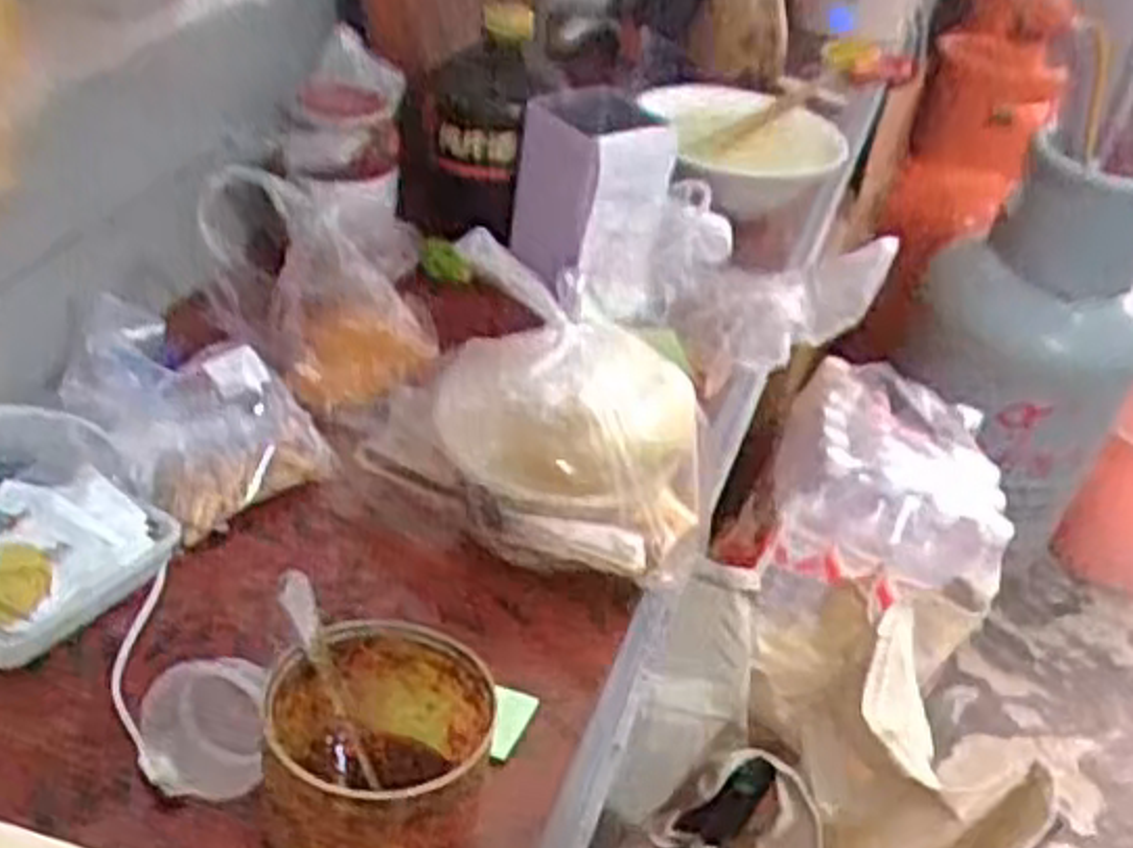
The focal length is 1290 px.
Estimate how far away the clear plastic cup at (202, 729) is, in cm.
61.0
